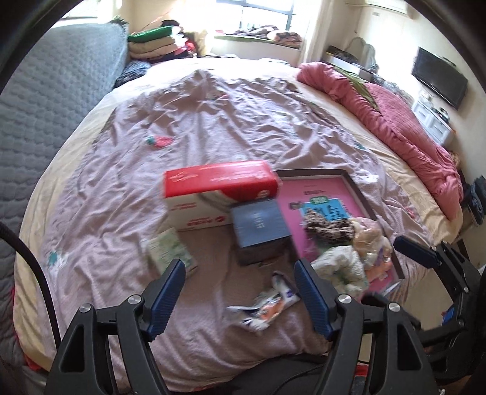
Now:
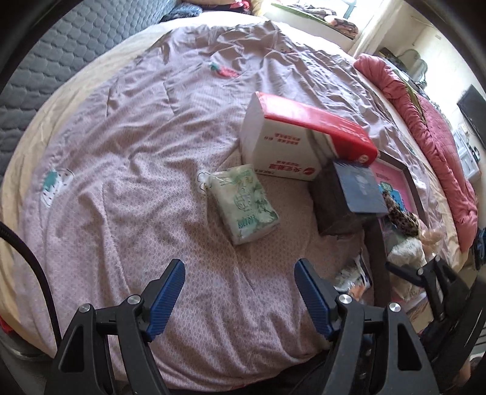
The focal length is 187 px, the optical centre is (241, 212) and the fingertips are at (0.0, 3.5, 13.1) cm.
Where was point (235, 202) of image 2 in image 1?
[160, 258]
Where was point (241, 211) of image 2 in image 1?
[165, 264]
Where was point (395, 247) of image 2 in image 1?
[313, 262]
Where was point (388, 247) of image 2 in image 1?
[312, 261]
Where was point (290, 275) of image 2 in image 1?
[212, 301]
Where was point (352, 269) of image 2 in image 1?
[270, 289]
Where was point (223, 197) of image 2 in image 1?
[153, 256]
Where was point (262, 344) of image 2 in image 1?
[196, 352]
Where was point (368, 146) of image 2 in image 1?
[264, 181]
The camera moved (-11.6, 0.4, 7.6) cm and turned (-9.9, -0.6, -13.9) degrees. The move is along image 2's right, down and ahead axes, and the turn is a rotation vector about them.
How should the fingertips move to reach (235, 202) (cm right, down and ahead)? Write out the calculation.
Same point in image 1: (160, 258)
Lens distortion: too large to triangulate
Depth ≈ 18.0 cm
Right of the camera = (x - centre x) · depth / focal length = (235 - 241) · 18.0 / 187 = -0.6 cm
Down from the camera = (y - centre y) · depth / focal length = (202 - 212) · 18.0 / 187 = -1.0 cm
From the fingertips = (right, down, depth) - fingertips = (-0.6, -1.0, 18.0) - (0.0, 3.5, 13.1) = (-0.6, -4.5, 4.9) cm
Would closing now pinch that exact spot? no
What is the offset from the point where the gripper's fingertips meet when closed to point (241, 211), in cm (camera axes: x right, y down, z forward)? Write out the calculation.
Same point in image 1: (165, 264)
Lens distortion: too large to triangulate
Depth ≈ 17.7 cm
Right of the camera = (x - centre x) · depth / focal length = (241 - 241) · 17.7 / 187 = 0.0 cm
Down from the camera = (y - centre y) · depth / focal length = (211 - 212) · 17.7 / 187 = -0.1 cm
From the fingertips = (right, down, depth) - fingertips = (0.0, -0.1, 17.7) - (0.0, 3.5, 13.1) = (0.0, -3.6, 4.6) cm
Would closing now pinch that exact spot? no
